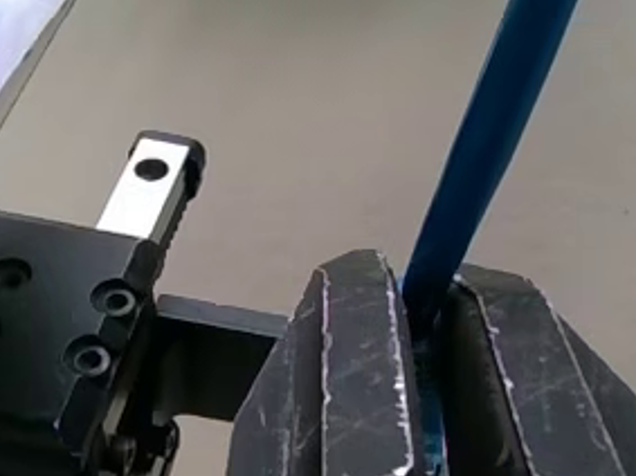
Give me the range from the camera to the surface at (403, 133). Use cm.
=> 19.3
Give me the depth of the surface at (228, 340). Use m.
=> 0.128
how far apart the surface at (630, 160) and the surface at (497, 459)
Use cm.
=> 10.3
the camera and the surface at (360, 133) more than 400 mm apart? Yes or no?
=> no
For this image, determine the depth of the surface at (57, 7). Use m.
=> 0.093
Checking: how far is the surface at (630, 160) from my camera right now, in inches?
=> 6.2
